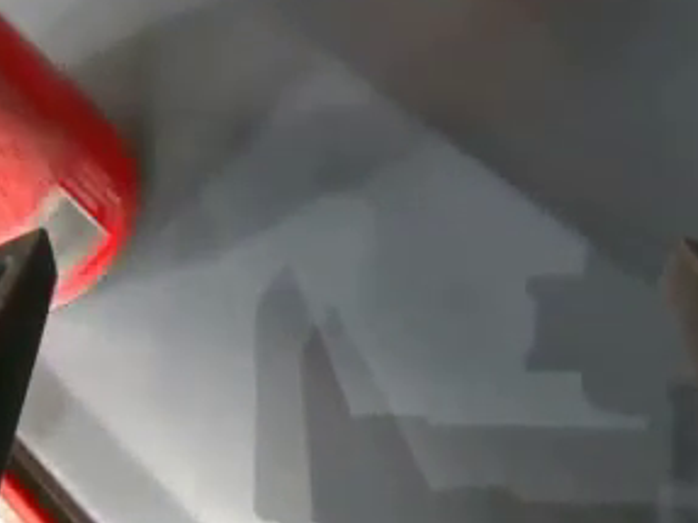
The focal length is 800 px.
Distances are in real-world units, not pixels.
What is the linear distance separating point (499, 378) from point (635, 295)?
1.72 inches

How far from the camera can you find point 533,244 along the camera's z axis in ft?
0.745

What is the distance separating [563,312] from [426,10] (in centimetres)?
10.6

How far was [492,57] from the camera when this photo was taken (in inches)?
9.80

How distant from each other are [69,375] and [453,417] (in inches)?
4.33

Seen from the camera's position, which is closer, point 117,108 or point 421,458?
point 421,458

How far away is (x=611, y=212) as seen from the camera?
0.750 feet

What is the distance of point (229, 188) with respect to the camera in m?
0.241

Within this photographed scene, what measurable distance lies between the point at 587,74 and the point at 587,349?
85 millimetres

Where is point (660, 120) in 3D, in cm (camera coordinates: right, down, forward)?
(9.1, -4.1, 23.7)

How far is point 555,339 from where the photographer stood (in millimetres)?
217

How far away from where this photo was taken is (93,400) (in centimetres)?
22.2

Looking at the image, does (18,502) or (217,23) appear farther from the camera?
(217,23)

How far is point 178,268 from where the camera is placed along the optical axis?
23.3 centimetres

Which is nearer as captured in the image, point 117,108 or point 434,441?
point 434,441

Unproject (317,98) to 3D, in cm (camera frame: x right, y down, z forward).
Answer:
(-1.0, -5.1, 24.9)

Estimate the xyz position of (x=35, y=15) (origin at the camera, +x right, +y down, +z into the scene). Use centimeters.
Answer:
(-10.7, -8.4, 26.7)

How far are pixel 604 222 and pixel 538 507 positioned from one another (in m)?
0.081

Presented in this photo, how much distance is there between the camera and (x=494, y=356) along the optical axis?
217 millimetres

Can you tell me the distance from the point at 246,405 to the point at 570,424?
8.6 cm

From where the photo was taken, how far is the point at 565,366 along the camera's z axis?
0.214 metres
